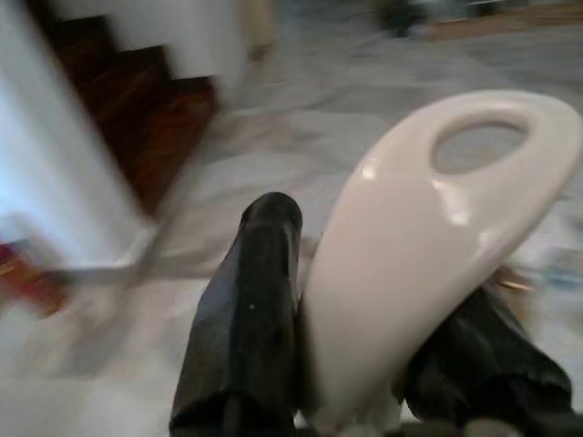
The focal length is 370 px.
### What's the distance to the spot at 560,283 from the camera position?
Around 85.4 cm.

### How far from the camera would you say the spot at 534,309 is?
It's about 83.4 cm away.

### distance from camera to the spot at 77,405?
Roughly 83.6 cm from the viewpoint.

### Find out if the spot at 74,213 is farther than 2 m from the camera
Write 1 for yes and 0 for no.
0

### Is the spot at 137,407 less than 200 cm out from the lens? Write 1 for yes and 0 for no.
1

